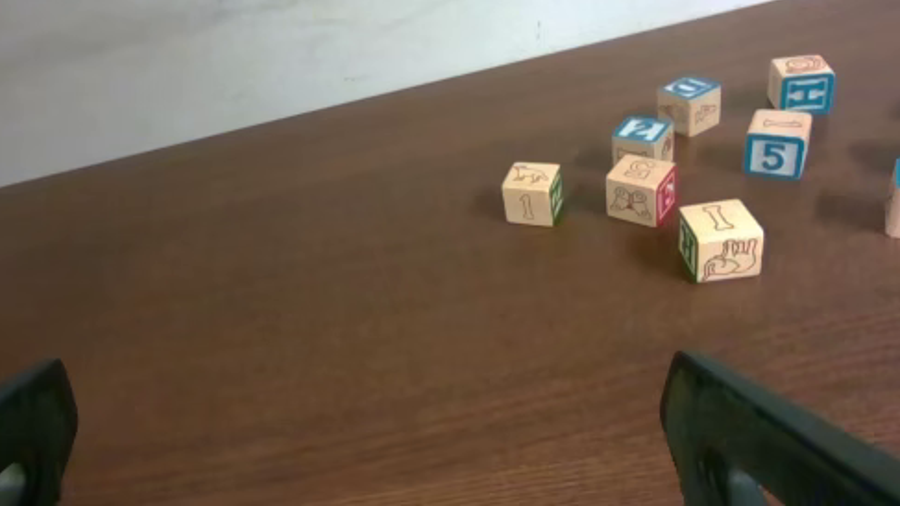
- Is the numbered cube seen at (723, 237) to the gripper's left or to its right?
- right
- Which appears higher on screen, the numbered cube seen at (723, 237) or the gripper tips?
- the numbered cube seen at (723, 237)
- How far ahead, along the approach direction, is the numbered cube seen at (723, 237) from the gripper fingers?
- 7.2 inches
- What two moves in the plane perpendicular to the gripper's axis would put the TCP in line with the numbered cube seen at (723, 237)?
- 6.9 inches right and 3.4 inches down
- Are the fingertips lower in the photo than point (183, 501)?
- no
